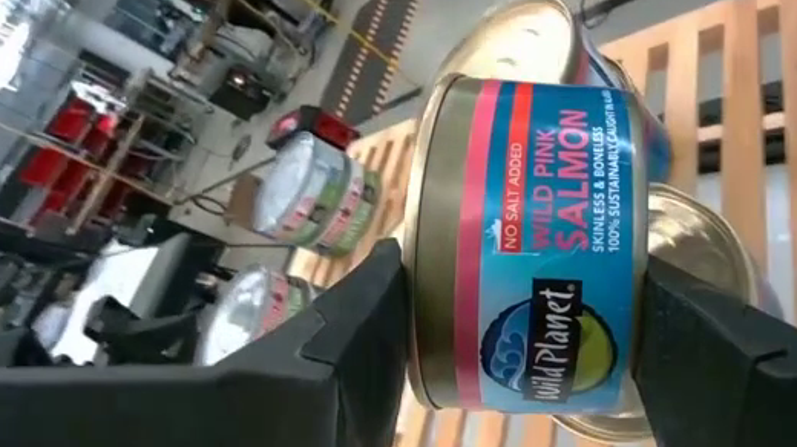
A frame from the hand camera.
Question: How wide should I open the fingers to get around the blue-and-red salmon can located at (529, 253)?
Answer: Looks like 42 mm.

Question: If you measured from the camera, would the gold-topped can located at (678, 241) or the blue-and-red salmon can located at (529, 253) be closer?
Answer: Going with the blue-and-red salmon can.

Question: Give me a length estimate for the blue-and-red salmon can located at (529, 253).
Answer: I'd put the blue-and-red salmon can located at (529, 253) at 67 mm.

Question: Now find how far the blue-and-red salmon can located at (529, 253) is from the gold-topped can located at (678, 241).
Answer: I'd say 89 mm.

